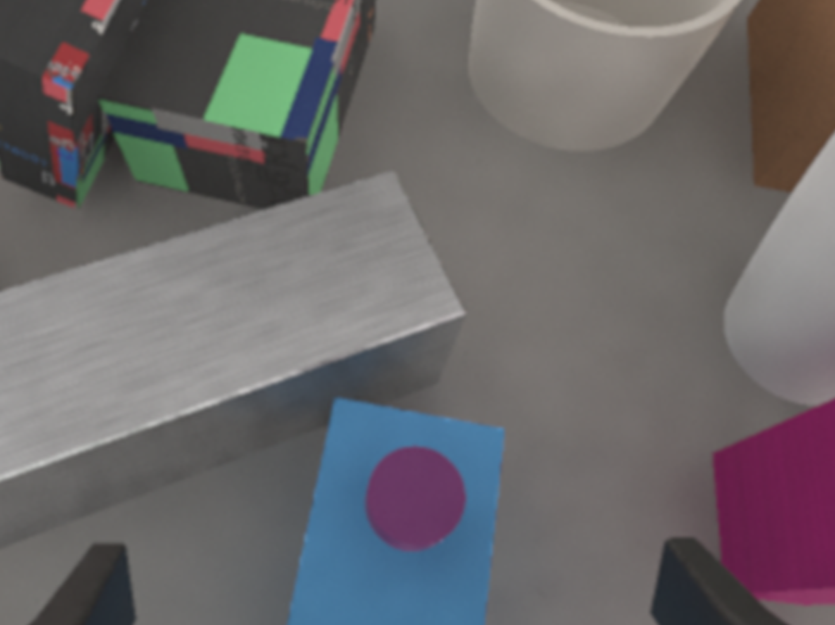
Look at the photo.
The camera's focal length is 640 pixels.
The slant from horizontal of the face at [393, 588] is 0 deg.
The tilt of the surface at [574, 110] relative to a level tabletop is 86 deg.
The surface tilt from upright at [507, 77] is 4 deg.
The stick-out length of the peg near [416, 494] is 0.6 in.
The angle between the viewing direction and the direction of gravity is 28 deg.
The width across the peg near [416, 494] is 1.0 in.
